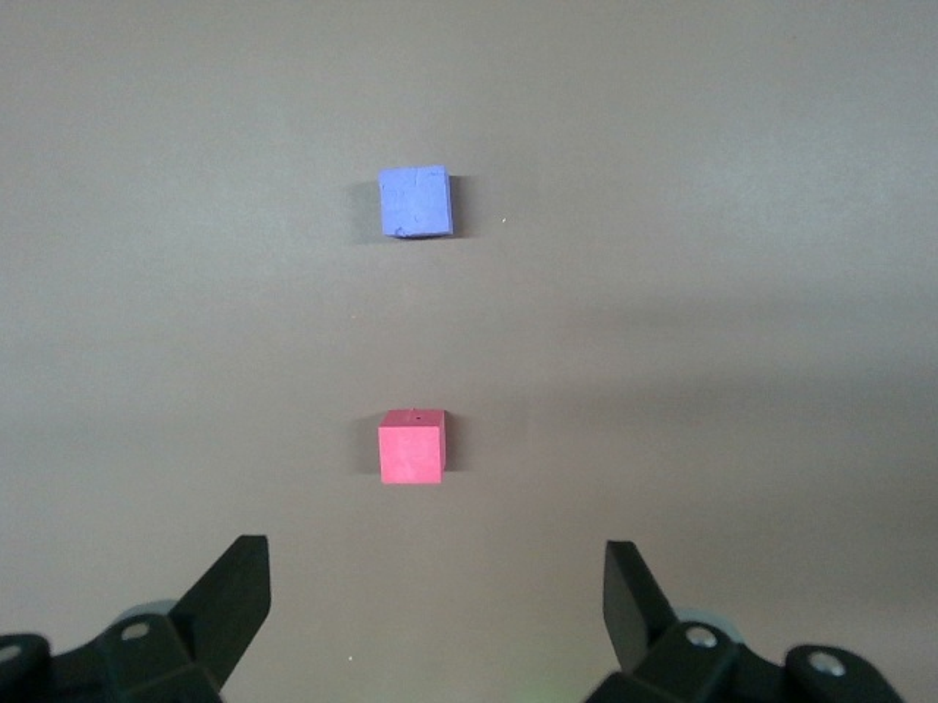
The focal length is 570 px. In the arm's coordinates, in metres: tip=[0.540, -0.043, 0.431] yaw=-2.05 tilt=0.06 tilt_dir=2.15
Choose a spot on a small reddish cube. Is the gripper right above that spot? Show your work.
Small reddish cube: pixel (412, 435)
Going straight down, the gripper lands at: (476, 359)
Error right in the image ≈ -0.062 m
Error up in the image ≈ -0.067 m
Image right, in the arm's axes = (cos(yaw), sin(yaw)) = (cos(-2.05), sin(-2.05)) = (-0.461, -0.887)
Image up, in the arm's axes = (-sin(yaw), cos(yaw)) = (0.887, -0.461)
Move = error right × image right + error up × image up = -0.062 × (-0.461, -0.887) + (-0.067) × (0.887, -0.461) = (-0.031, 0.086) m
Target = tip + move = (0.540, -0.043) + (-0.031, 0.086) = (0.509, 0.043) m
Distance to move = √((-0.031)² + 0.086²) = 0.091 m
Lined up (within 0.02 m)? 0.091 ≥ 0.02, so no
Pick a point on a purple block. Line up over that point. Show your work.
Purple block: pixel (415, 194)
Going straight down, the gripper lands at: (476, 359)
Error right in the image ≈ -0.051 m
Error up in the image ≈ 0.161 m
Image right, in the arm's axes = (cos(yaw), sin(yaw)) = (cos(-2.05), sin(-2.05)) = (-0.461, -0.887)
Image up, in the arm's axes = (-sin(yaw), cos(yaw)) = (0.887, -0.461)
Move = error right × image right + error up × image up = -0.051 × (-0.461, -0.887) + 0.161 × (0.887, -0.461) = (0.166, -0.029) m
Target = tip + move = (0.540, -0.043) + (0.166, -0.029) = (0.706, -0.072) m
Distance to move = √(0.166² + (-0.029)²) = 0.169 m
Lined up to begin with (within 0.02 m)? 0.169 ≥ 0.02, so no
